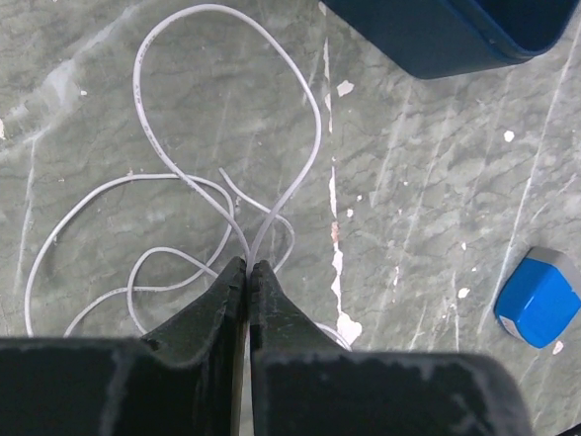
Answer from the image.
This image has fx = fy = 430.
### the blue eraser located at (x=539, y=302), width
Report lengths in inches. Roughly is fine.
2 inches

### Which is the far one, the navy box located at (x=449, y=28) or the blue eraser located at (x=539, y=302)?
the blue eraser

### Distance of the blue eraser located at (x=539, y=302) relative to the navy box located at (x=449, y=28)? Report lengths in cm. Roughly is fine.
17 centimetres

